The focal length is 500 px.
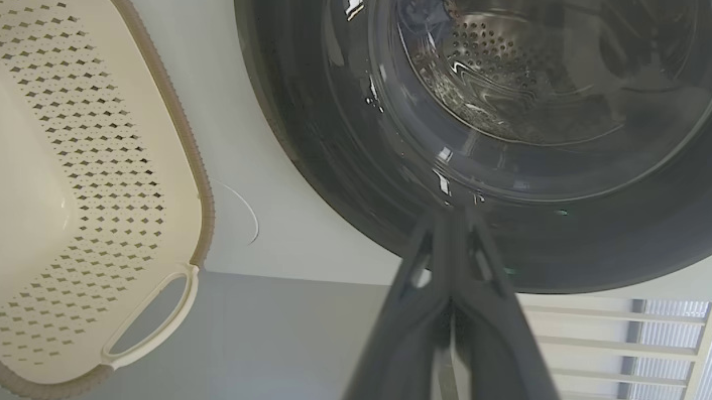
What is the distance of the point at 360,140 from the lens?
0.435 m

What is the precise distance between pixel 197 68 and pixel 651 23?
0.402 m

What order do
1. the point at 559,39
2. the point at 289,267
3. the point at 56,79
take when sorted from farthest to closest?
the point at 289,267
the point at 56,79
the point at 559,39

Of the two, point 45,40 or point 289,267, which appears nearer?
point 45,40

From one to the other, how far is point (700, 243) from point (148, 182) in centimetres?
50.3

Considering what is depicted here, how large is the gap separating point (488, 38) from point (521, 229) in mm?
176

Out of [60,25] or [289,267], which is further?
[289,267]

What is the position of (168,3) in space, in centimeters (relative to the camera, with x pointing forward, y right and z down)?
(45.1, -16.2, -17.2)

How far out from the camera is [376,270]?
1.925ft

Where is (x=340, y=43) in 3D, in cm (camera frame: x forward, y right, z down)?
(38.9, -1.3, -12.2)

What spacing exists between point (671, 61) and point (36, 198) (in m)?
0.568

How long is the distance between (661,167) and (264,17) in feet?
1.127

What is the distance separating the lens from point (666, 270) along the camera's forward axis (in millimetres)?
406

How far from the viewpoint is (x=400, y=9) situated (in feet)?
1.311

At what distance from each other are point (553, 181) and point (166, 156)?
357 mm

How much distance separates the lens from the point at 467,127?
0.444m

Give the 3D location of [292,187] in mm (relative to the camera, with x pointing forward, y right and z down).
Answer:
(545, -64, -13)

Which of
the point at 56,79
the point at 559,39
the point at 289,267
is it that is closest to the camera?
the point at 559,39

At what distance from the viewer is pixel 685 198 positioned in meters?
0.371

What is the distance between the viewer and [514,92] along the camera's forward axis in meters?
0.413

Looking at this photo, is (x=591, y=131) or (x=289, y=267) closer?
(x=591, y=131)

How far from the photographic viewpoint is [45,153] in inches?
20.17

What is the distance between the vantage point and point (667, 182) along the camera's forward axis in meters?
0.376
